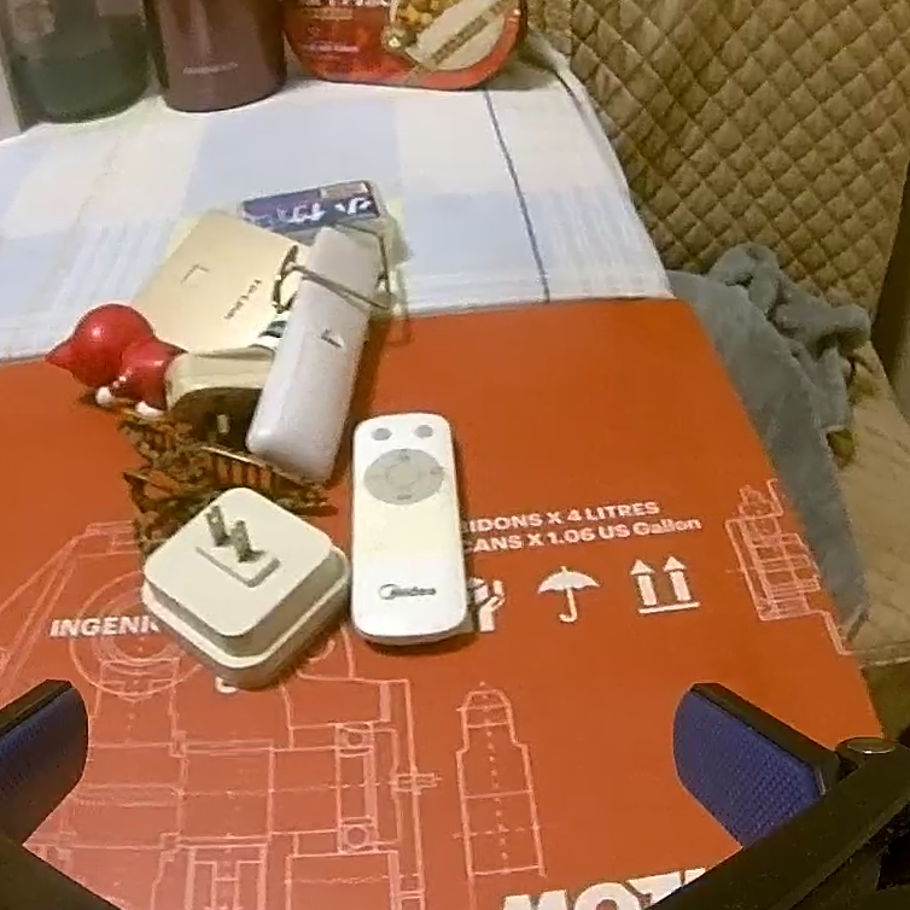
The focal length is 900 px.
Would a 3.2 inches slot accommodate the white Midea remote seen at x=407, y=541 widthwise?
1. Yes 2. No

1. Yes

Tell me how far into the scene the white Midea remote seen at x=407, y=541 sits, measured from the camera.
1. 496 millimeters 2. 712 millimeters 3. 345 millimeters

3. 345 millimeters

